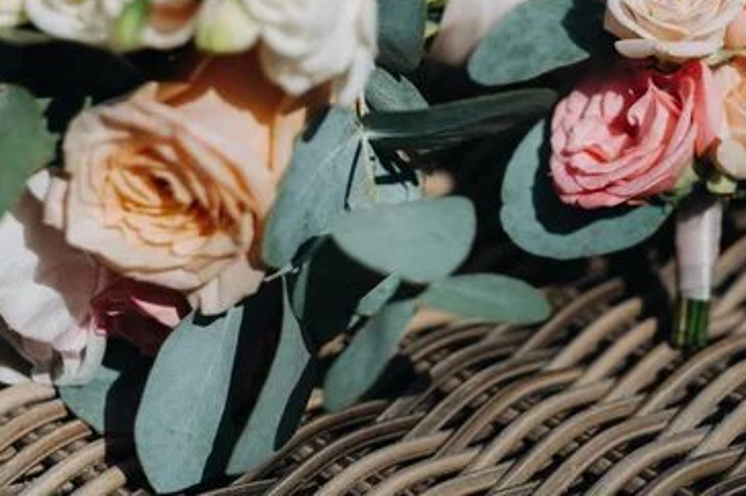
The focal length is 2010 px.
Could a parallel gripper set to 20 millimeters close around the pink rose at (x=632, y=134)? Return a boolean. Answer: false
To grasp the coral rose at (x=181, y=181), what opening width is needed? Answer: 61 millimeters
What is the longest measurement of the pink rose at (x=632, y=134)? Answer: 51 millimeters
